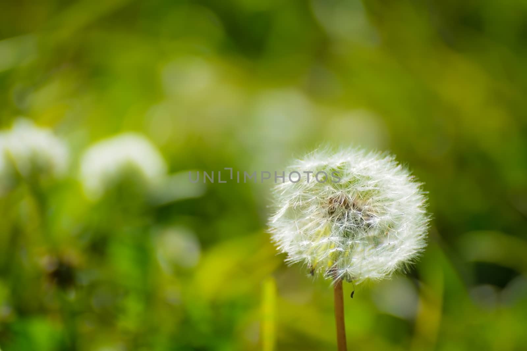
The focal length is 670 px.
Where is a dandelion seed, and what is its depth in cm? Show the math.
Position in the image: (350, 216)
Endpoints: (271, 216), (428, 218)
Span in the image = sqrt((428 - 271)^2 + (218 - 216)^2) = 157 px
Physical span ≈ 4.5 cm
Depth = focal length * physical span / span in the image = 670 * 4.5 / 157 = 19.2 cm
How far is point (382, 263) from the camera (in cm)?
18.7
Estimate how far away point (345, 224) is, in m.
0.186
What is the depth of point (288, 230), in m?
0.199
